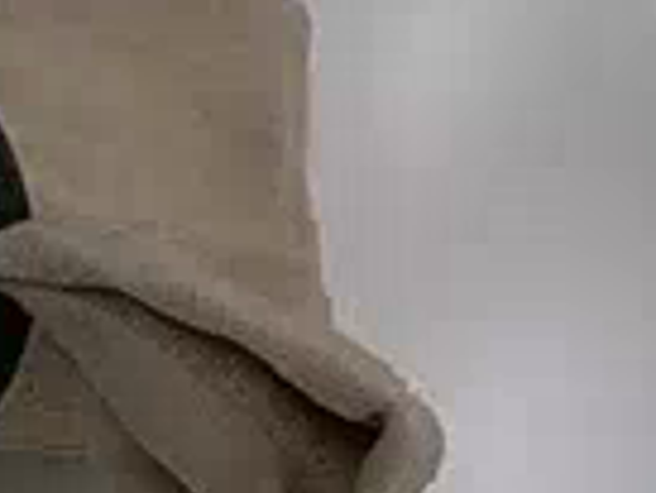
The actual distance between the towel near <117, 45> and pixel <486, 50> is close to 27.5 cm.
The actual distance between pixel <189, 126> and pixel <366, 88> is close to 14.6 cm.
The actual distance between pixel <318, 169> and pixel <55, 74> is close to 12.4 cm.
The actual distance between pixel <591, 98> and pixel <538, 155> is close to 10.4 cm.
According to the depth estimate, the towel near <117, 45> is 41.5 cm from the camera.
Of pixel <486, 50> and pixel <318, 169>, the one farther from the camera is pixel <486, 50>.
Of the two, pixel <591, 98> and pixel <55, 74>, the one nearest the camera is pixel <55, 74>.
